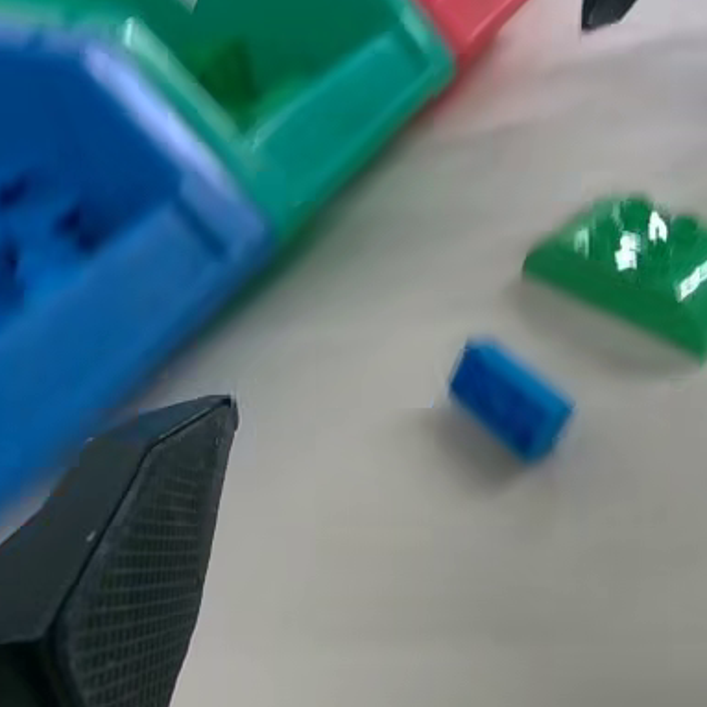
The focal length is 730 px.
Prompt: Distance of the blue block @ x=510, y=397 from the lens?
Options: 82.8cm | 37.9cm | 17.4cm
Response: 17.4cm

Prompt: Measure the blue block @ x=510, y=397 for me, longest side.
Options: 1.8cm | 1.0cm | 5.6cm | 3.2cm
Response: 3.2cm

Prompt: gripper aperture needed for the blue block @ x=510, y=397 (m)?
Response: 0.018m

